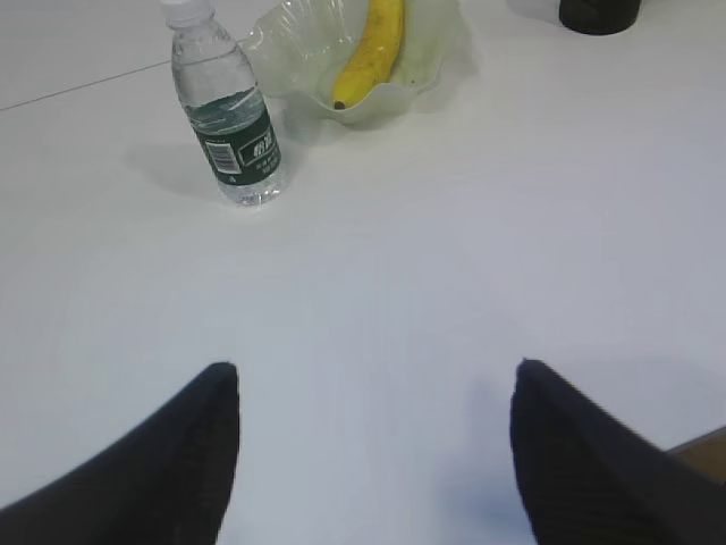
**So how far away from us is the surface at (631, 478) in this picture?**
The depth of the surface at (631, 478) is 2.9 in.

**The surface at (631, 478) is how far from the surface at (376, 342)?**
The estimated distance from the surface at (631, 478) to the surface at (376, 342) is 12.2 in.

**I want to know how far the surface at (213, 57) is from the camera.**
The distance between the camera and the surface at (213, 57) comes out to 15.0 in.

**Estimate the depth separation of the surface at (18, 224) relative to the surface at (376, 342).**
The front-to-back separation from the surface at (376, 342) back to the surface at (18, 224) is 4.7 in.

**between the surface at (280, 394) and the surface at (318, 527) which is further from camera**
Between the surface at (280, 394) and the surface at (318, 527), the more distant from the lens is the surface at (280, 394).

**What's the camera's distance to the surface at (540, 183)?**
Measured from the camera, the surface at (540, 183) is 18.0 in away.

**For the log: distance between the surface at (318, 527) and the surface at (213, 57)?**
A string stretched from the surface at (318, 527) to the surface at (213, 57) would measure 12.0 in.

